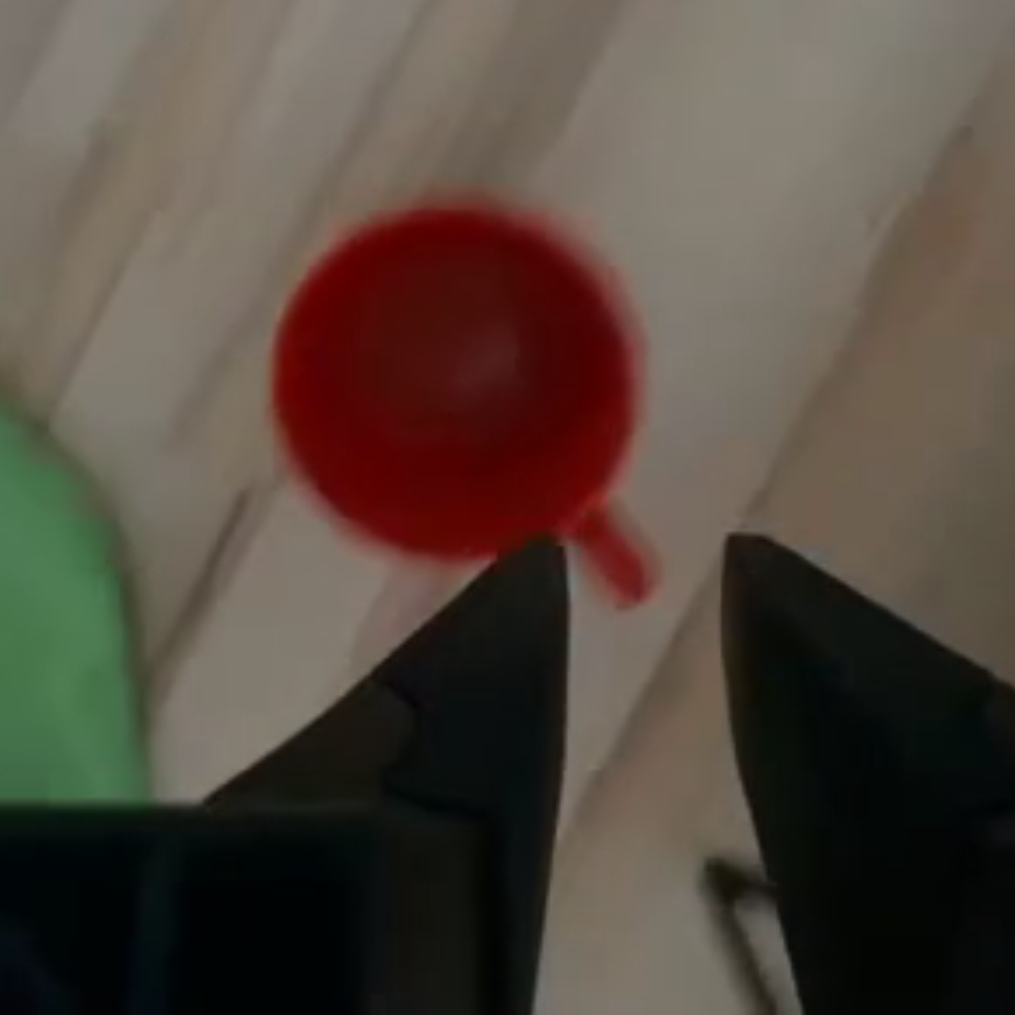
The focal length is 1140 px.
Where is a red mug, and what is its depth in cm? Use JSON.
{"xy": [456, 355], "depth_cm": 34.8}
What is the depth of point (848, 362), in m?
0.366
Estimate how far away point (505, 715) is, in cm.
7.0
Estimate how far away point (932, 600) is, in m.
0.381
